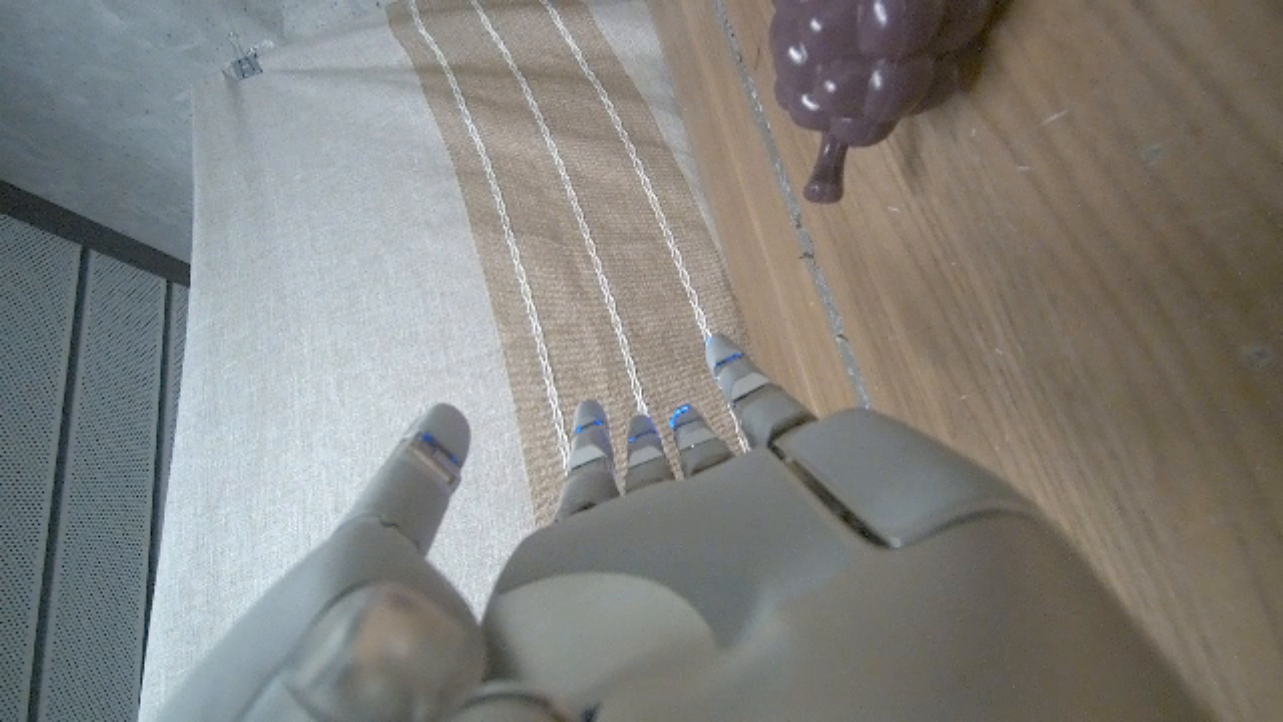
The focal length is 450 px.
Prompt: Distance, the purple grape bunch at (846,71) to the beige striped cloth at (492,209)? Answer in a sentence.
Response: That's roughly 62.1cm.

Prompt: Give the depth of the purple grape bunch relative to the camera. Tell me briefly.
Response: 13.5cm from the camera.

